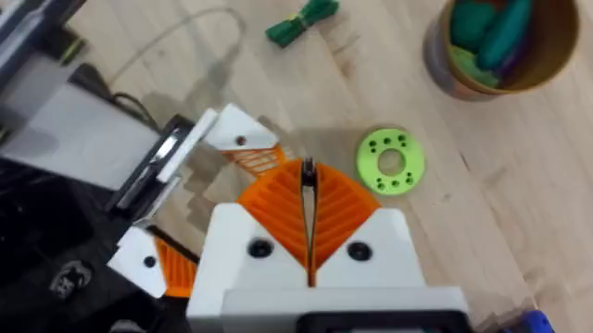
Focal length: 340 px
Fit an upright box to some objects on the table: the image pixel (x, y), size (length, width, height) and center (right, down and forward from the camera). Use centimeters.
- lime green plastic ring: [379, 141], [8.5, 8.3, 2.0], [12.3, -0.7, 45.1] cm

